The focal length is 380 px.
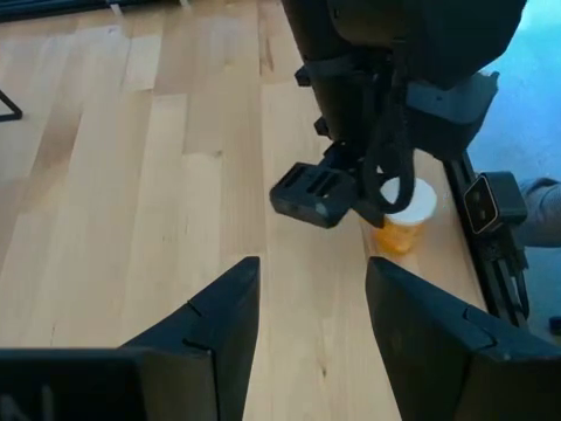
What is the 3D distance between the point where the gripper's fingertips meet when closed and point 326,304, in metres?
0.246

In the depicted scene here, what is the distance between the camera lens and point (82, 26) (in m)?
0.583

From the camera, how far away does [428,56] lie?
15.9 centimetres

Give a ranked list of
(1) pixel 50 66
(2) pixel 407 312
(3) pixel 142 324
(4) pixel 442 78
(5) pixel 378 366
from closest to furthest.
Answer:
(2) pixel 407 312 < (4) pixel 442 78 < (5) pixel 378 366 < (3) pixel 142 324 < (1) pixel 50 66

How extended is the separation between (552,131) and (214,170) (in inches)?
55.21

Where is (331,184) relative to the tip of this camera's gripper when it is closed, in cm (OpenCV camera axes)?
(2.3, -3.7, 13.6)

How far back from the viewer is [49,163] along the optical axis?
1.495 feet

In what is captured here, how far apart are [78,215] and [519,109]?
1530mm

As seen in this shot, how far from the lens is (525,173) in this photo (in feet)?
4.139

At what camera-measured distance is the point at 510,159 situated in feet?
4.250

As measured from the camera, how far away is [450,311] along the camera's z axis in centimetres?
7.3

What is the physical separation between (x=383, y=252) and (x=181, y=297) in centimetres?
19.9

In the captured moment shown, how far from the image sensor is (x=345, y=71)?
22.9 centimetres

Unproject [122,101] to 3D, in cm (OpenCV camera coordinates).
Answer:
(-20.9, -14.4, 49.5)

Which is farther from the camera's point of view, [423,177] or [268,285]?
[423,177]

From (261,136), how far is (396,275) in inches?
14.60

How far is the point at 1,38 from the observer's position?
1.929 feet

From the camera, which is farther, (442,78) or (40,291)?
(40,291)

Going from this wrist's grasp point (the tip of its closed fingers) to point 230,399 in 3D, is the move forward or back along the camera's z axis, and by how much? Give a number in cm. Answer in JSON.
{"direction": "back", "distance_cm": 3.4}

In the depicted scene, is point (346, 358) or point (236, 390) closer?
point (236, 390)

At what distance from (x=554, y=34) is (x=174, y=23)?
5.559ft

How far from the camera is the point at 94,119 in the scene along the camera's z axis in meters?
0.483

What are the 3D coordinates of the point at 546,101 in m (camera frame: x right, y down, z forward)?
(0.993, -0.408, 1.408)

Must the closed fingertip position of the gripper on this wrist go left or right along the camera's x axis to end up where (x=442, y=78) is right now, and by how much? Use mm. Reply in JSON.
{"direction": "right", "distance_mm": 62}

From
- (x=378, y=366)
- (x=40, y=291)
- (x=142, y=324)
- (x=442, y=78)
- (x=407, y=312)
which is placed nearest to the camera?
(x=407, y=312)

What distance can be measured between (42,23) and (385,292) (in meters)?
0.721

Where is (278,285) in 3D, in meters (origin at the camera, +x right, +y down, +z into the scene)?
(-0.002, 0.071, 0.357)
